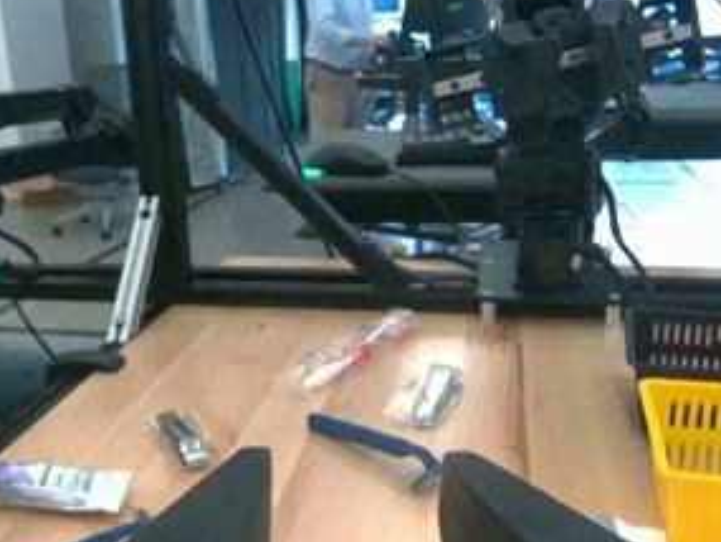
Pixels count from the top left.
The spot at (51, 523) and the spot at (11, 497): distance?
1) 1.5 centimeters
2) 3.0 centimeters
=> 2)
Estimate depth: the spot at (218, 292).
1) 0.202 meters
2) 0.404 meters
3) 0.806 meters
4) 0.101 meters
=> 3)
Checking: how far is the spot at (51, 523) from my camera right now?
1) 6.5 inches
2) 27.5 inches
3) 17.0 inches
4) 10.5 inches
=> 3)
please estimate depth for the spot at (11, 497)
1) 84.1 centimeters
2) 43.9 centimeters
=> 2)
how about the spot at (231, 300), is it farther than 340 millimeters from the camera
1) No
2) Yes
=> 2)
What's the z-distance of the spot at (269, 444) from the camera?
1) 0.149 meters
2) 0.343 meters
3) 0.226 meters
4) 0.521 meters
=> 4)
